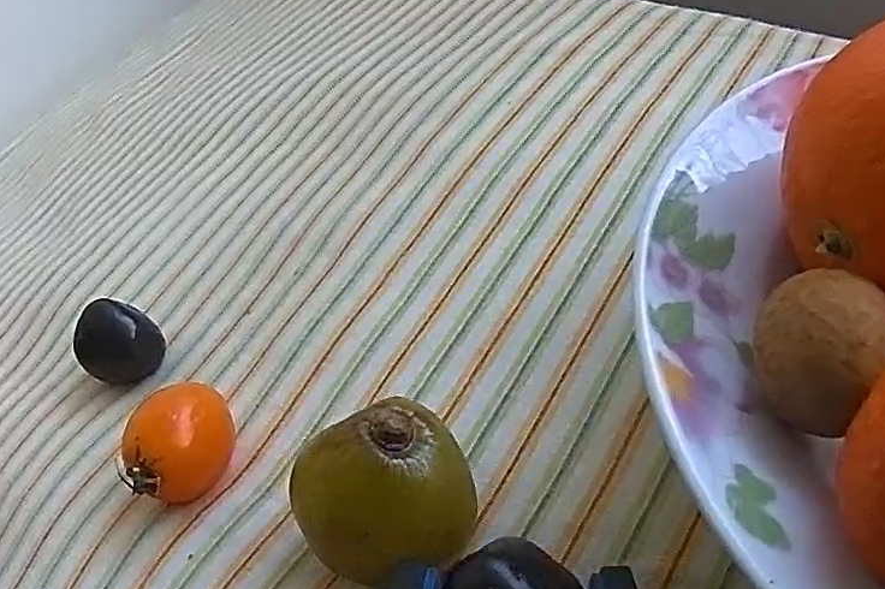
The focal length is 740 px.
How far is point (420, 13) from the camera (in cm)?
28.6
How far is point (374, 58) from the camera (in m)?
0.266
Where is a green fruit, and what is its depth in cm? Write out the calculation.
Location: (380, 489)
Edges: (303, 536), (463, 456)
Size in pixels = sqrt((463 - 303)^2 + (536 - 456)^2) = 179 px
True size ≈ 3.2 cm
Depth = focal length * true size / size in pixels = 740 * 3.2 / 179 = 13.2 cm
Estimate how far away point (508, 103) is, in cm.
22.4
